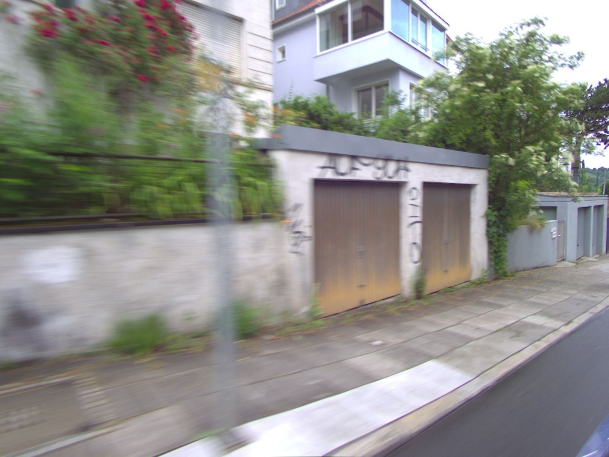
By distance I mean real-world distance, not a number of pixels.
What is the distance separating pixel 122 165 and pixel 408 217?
15.4 ft

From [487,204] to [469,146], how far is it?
1.48 metres

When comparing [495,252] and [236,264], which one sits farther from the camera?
[495,252]

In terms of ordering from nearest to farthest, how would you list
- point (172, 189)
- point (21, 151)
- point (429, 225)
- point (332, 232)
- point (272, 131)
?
point (21, 151), point (172, 189), point (272, 131), point (332, 232), point (429, 225)

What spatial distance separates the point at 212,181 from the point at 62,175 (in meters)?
1.50

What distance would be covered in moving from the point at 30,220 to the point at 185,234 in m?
1.37

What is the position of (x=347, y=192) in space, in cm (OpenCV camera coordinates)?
(68, -54, 584)

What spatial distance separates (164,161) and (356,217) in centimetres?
298

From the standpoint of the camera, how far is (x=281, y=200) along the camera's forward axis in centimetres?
506

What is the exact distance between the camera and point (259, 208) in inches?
192

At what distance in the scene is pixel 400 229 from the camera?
676cm

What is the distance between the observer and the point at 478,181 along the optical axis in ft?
27.5

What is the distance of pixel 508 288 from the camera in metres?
7.87

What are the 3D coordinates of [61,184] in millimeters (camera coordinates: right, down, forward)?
(-2284, -395, 3664)

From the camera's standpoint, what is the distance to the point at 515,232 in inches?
369

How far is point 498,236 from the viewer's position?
896cm

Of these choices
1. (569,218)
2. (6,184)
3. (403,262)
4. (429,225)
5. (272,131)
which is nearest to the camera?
(6,184)

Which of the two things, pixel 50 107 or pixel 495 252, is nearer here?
pixel 50 107

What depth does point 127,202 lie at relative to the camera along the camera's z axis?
4.08m

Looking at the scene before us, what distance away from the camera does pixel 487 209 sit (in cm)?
870

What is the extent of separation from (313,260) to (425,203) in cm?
305

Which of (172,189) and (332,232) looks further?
(332,232)

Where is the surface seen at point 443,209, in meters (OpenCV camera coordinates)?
(2.88, -0.38, 7.70)
